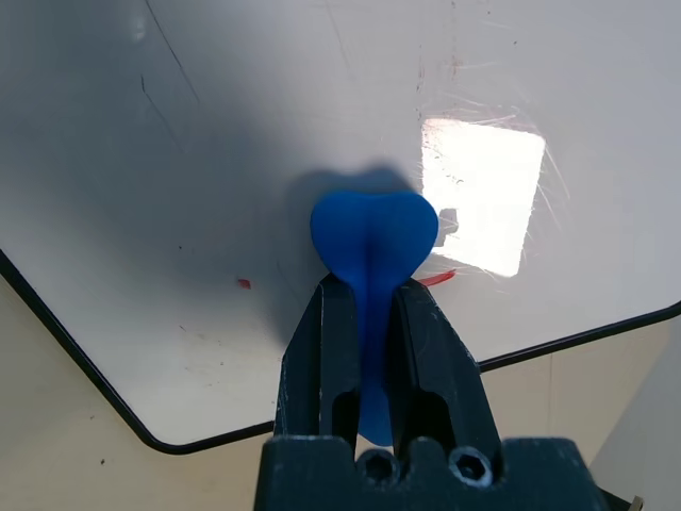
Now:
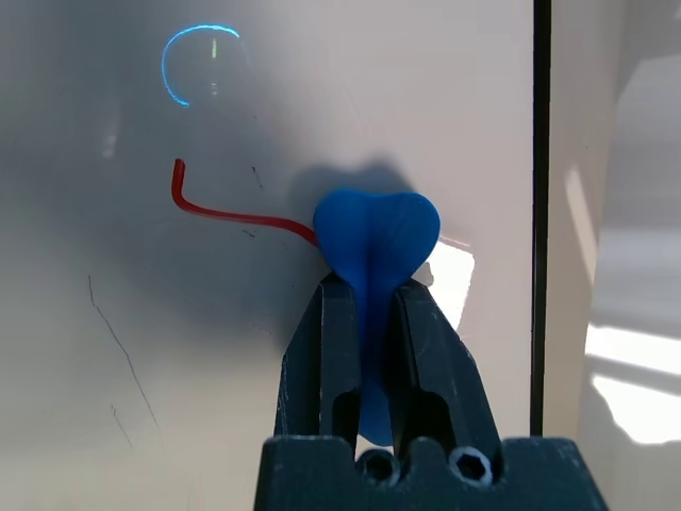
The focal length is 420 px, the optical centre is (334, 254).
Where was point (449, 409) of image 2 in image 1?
on the gripper
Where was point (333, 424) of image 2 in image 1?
on the gripper
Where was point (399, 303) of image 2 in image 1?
on the gripper
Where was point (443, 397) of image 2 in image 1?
on the gripper
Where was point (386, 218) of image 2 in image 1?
moved
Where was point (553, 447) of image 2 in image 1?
on the gripper
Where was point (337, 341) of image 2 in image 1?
on the gripper
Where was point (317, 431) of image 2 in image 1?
on the gripper
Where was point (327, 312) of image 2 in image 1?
on the gripper
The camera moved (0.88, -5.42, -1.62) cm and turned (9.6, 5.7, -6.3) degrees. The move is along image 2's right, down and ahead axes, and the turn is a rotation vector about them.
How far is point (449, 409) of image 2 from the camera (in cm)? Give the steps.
Same point in image 1: it moves with the camera, so can't triangulate
Depth by eye ≈ 7.8 cm
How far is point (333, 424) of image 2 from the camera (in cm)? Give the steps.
Same point in image 1: it moves with the camera, so can't triangulate
Depth by eye ≈ 7.5 cm
